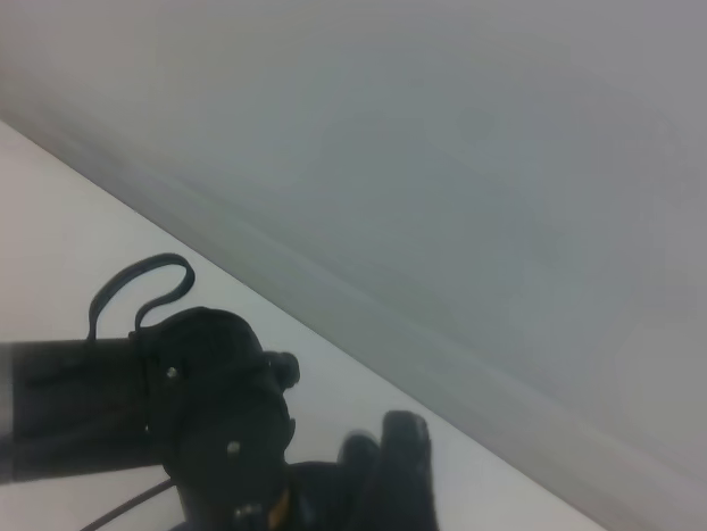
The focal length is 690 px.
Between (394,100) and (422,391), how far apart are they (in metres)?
0.35

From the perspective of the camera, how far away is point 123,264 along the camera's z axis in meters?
0.73

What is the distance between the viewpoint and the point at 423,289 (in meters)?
0.71

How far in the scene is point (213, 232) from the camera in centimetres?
87.5

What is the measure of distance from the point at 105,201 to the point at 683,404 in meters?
0.63

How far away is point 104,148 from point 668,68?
69.4 cm

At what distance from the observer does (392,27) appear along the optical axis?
0.55 meters

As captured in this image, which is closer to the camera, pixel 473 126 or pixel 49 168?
pixel 473 126

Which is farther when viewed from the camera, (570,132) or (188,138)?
(188,138)

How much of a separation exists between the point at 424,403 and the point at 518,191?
305 mm

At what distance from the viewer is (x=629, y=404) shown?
2.131 ft

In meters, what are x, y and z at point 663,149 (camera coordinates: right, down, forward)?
(0.217, -0.081, 0.492)

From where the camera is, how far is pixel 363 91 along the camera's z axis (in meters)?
0.61

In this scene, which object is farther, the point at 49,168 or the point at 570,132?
the point at 49,168

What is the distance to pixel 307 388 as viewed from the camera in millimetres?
689

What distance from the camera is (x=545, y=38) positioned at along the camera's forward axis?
0.49m

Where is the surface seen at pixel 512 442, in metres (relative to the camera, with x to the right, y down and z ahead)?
(0.170, 0.191, 0.747)

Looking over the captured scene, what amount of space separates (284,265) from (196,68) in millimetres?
243

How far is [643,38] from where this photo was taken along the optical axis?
458 millimetres

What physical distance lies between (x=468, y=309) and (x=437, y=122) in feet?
0.67

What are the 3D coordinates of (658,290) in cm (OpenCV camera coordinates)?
(24.4, 2.0, 56.1)
